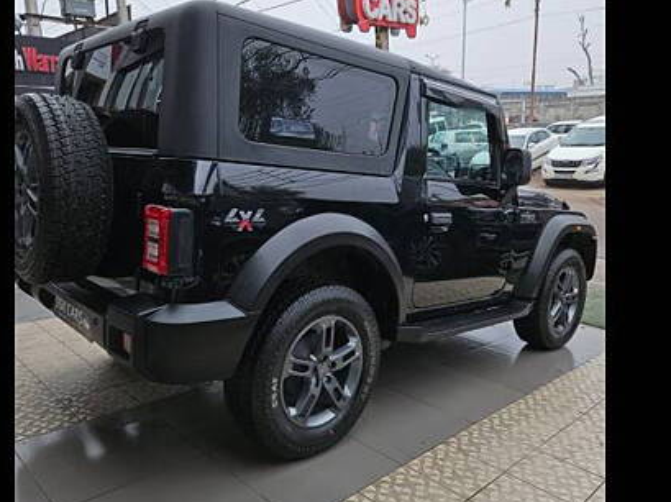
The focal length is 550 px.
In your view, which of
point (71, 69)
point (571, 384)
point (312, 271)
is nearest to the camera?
point (312, 271)

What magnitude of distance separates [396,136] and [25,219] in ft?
5.80

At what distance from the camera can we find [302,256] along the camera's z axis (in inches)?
89.9

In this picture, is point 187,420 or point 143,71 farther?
point 187,420

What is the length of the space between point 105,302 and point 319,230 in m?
0.94

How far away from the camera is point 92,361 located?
349 cm

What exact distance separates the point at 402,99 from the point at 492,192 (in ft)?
3.15

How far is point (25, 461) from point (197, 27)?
6.56 feet

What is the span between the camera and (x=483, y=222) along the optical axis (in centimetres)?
334

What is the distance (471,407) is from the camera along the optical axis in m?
3.16

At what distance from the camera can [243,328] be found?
2.13 m

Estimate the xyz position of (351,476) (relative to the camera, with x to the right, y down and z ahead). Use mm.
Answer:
(69, 979, 2413)

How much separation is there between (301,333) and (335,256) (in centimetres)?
45

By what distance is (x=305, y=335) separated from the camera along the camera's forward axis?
98.2 inches

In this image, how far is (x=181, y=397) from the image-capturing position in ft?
10.1

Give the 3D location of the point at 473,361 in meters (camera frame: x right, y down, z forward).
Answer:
(0.96, 0.77, 3.90)

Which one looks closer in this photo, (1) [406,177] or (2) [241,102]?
(2) [241,102]

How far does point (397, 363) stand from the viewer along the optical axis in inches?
149

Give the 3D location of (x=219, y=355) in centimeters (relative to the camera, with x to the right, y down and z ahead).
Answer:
(-45, 40, 210)

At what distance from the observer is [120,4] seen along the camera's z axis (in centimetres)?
957

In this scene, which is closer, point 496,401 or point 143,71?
point 143,71

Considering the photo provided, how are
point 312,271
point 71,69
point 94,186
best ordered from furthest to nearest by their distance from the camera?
point 71,69 → point 312,271 → point 94,186

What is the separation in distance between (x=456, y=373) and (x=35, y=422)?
2.50 meters
